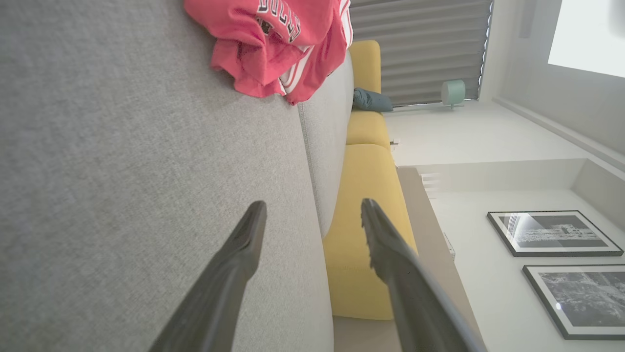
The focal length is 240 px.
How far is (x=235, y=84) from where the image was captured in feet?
0.625

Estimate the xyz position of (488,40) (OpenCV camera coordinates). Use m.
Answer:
(2.268, -1.883, 2.965)

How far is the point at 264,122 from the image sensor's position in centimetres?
25.8

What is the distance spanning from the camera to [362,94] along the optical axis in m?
2.403

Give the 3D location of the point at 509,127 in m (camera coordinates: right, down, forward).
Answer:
(2.049, -0.610, 2.410)

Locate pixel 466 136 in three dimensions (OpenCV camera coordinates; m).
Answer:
(1.554, -0.508, 2.372)

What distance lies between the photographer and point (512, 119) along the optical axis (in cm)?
261.3

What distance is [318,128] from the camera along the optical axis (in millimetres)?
675

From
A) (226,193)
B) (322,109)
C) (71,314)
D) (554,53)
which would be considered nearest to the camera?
(71,314)

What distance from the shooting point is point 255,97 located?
0.784 feet

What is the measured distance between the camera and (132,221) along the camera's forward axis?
0.120 metres

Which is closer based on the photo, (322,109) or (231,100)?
(231,100)

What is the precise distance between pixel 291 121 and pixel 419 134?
2.561 m

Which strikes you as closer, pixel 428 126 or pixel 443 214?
pixel 443 214

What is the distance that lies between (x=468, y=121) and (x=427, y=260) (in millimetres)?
2313

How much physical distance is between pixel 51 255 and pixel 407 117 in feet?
11.372

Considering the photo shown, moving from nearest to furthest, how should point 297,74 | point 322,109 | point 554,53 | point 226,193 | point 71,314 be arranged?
1. point 71,314
2. point 226,193
3. point 297,74
4. point 322,109
5. point 554,53

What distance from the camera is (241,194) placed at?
208mm

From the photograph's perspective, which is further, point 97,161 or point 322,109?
point 322,109

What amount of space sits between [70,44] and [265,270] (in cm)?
22.0

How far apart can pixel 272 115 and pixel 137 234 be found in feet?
0.640

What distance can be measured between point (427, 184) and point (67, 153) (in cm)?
219.7

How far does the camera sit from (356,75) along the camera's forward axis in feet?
8.649
